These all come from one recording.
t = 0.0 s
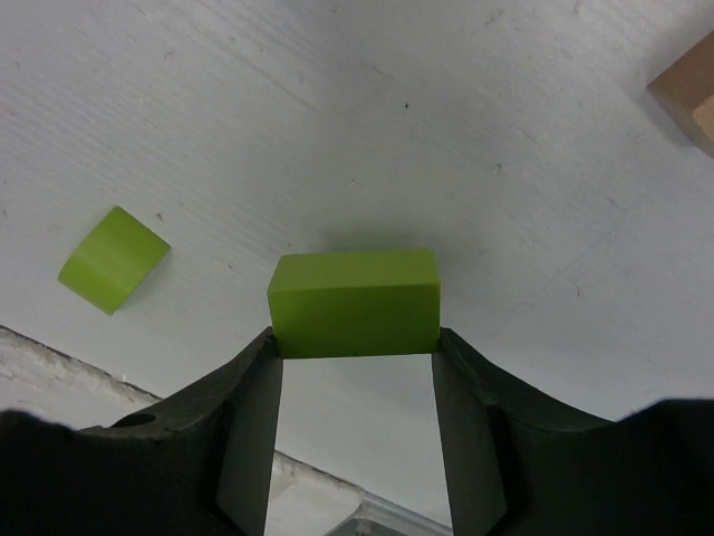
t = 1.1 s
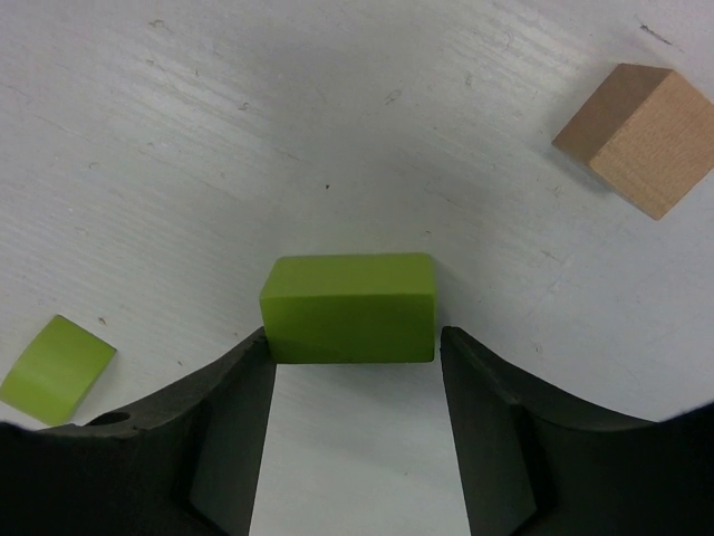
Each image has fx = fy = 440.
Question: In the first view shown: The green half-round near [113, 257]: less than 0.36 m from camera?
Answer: Yes

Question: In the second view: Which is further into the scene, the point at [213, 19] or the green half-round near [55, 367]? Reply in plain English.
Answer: The green half-round near [55, 367] is further.

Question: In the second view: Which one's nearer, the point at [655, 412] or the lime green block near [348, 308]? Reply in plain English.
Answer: The lime green block near [348, 308].

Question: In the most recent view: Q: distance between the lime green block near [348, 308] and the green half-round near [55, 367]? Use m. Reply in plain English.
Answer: approx 0.119 m

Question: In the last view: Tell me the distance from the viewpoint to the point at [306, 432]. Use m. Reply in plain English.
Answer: That's 0.181 m.

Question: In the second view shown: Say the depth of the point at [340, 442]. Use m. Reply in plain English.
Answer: 0.183 m, roughly.

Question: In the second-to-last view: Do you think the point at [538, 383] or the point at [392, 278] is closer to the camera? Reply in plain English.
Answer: The nearer one is the point at [392, 278].

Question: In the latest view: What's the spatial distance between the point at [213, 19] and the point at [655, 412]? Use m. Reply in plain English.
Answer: It comes to 0.197 m.

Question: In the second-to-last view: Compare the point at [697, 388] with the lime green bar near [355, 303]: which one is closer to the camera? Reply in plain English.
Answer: That would be the lime green bar near [355, 303].

